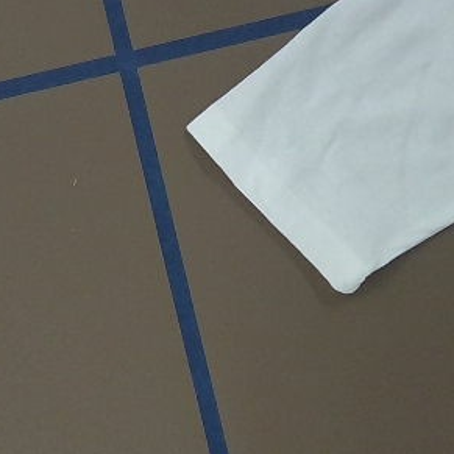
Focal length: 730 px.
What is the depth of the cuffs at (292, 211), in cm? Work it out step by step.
Actual size: about 12.7 cm
Edges: (202, 114), (360, 284)
Size in pixels = sqrt((360 - 202)^2 + (284 - 114)^2) = 232 px
Depth = focal length * actual size / size in pixels = 730 * 12.7 / 232 = 40.0 cm
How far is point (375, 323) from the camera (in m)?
0.396
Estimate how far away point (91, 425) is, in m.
0.391
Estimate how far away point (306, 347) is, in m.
0.395
